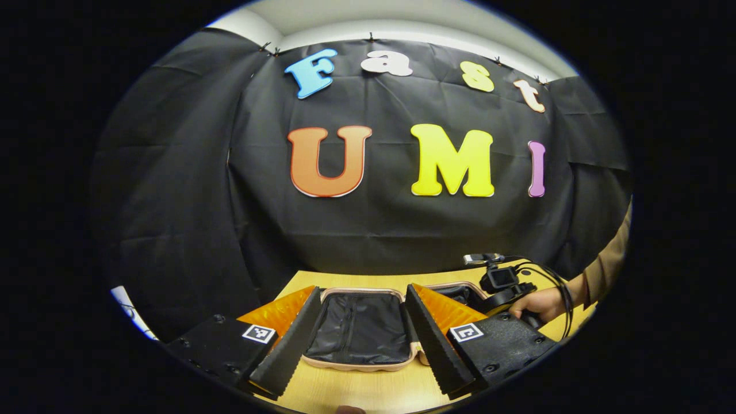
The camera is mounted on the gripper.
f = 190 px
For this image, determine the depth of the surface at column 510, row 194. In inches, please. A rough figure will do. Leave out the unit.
23
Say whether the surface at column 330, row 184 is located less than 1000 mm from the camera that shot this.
yep
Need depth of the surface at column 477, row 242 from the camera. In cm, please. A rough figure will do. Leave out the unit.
61
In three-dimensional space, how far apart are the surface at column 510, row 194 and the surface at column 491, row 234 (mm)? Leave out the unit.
207
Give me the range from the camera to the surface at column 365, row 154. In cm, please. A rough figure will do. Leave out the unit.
58
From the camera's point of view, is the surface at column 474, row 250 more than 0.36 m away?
yep
